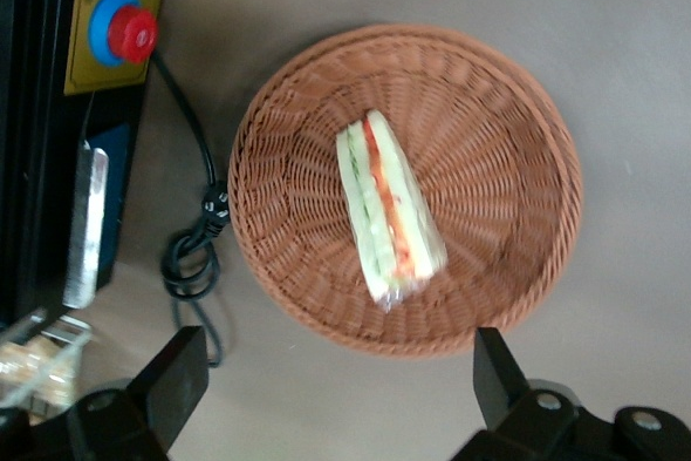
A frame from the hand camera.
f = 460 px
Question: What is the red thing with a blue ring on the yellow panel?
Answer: A push button

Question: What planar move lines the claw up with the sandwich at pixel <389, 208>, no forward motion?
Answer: 2.2 cm to the right and 0.9 cm up

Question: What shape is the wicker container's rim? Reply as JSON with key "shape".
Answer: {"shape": "round"}

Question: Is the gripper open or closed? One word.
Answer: Open

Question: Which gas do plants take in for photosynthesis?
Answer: Carbon dioxide

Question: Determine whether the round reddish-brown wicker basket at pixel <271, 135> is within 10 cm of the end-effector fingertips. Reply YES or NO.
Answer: NO

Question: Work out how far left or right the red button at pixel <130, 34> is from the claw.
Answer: 16.7 cm to the left

